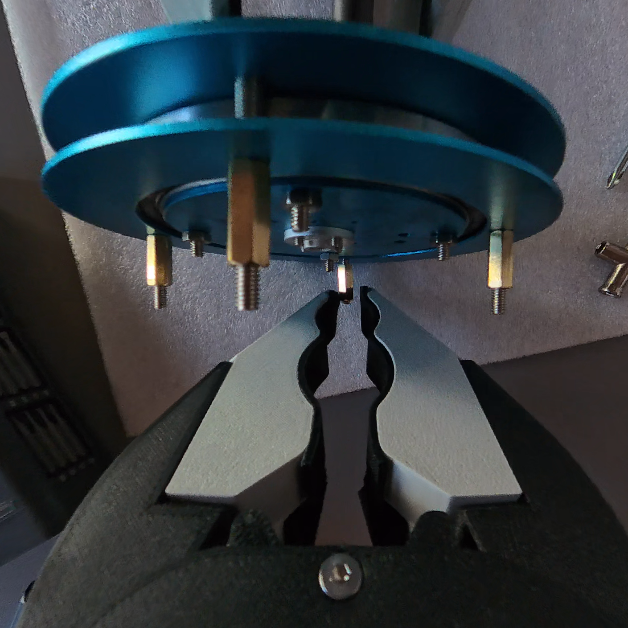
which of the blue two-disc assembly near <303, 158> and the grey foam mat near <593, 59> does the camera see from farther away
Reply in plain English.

My answer is the grey foam mat.

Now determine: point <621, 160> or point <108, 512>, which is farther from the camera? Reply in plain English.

I'd go with point <621, 160>.

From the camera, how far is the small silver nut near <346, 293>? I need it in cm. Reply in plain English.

It's 14.1 cm away.

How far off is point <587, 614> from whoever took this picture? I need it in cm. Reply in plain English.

Around 4.3 cm.

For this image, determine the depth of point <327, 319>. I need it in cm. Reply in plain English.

12.2 cm, roughly.

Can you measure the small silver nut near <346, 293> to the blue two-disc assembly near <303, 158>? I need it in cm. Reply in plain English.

Roughly 9.0 cm in a straight line.

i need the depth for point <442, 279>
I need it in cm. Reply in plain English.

Roughly 15.9 cm from the viewpoint.

